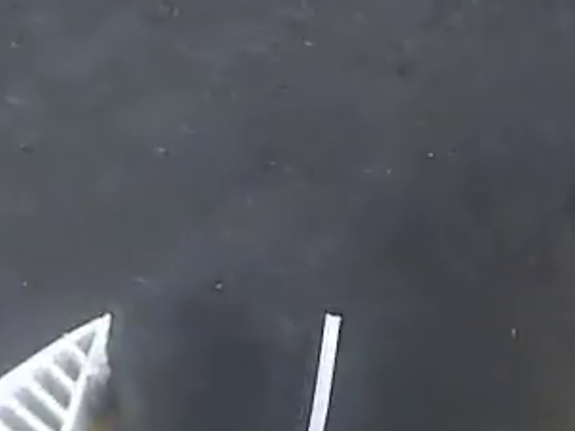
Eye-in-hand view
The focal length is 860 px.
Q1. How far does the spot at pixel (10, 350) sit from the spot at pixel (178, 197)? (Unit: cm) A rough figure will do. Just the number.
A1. 5

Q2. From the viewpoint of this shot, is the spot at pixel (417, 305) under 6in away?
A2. No.

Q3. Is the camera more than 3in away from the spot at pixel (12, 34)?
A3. Yes.

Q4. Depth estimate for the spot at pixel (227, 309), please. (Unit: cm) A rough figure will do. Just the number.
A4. 18

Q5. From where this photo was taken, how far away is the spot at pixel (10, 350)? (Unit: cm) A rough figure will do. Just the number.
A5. 17

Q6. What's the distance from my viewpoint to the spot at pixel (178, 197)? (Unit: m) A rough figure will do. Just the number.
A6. 0.18

